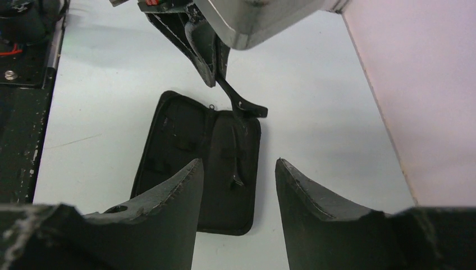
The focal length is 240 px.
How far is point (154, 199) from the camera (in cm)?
8.3
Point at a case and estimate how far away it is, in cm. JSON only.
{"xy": [195, 132], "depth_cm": 42.1}
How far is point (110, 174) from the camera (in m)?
0.360
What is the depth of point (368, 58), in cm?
68.4
